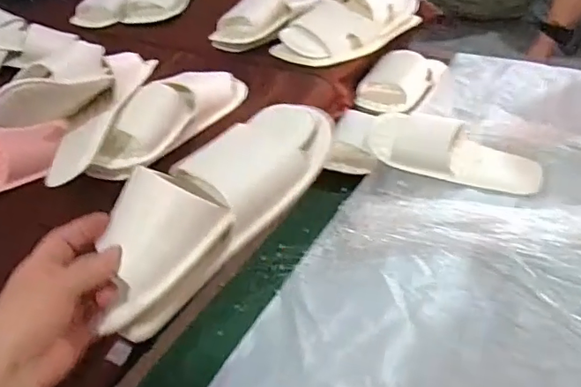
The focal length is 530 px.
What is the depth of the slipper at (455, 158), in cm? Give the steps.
Edges: (369, 130), (542, 172)
Physical size parallel to the image plane ≈ 24.6 cm
Apparent size = √((542 - 369)² + (172 - 130)²) = 178 px
Depth = focal length · physical size / apparent size = 530 · 24.6 / 178 = 73.2 cm
